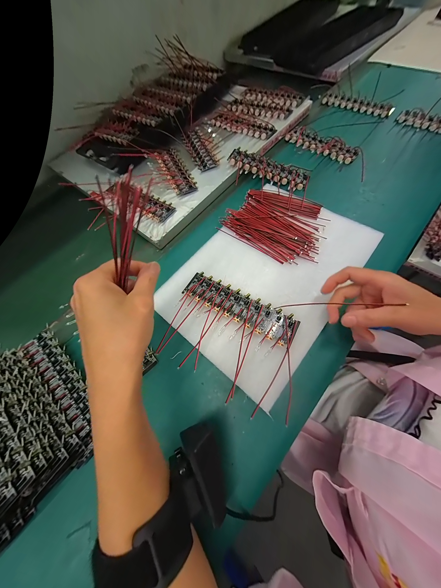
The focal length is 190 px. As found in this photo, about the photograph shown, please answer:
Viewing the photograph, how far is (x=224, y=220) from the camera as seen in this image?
12.88 inches

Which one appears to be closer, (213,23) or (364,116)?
(364,116)

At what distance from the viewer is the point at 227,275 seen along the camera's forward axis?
11.26 inches

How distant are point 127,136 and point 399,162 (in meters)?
0.573

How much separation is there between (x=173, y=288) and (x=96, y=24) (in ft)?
2.439

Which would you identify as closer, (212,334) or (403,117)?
(212,334)

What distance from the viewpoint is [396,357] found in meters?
0.291

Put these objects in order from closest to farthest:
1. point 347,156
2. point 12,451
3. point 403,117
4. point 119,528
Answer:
point 119,528 → point 12,451 → point 347,156 → point 403,117

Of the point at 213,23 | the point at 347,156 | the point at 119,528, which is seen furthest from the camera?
the point at 213,23

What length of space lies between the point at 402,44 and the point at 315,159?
0.657 metres

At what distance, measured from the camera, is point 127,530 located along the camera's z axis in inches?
4.36

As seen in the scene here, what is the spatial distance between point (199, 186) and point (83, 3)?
562 mm

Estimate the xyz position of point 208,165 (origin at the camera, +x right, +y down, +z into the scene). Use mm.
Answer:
(-24, -266, 385)

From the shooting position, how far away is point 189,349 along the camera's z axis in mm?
255

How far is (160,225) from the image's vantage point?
0.332 metres

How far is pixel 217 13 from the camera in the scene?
0.612 meters

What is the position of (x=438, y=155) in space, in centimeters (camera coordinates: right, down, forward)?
(43.8, -27.7, 37.3)

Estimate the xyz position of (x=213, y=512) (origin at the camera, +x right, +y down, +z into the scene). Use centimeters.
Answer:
(-0.6, 17.8, 15.2)

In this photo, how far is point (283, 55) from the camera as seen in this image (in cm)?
53.5

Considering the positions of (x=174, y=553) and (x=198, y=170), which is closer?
(x=174, y=553)

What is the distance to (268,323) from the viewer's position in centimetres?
24.7

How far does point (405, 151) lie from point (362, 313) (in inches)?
17.64

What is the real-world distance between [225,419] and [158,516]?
0.109 metres
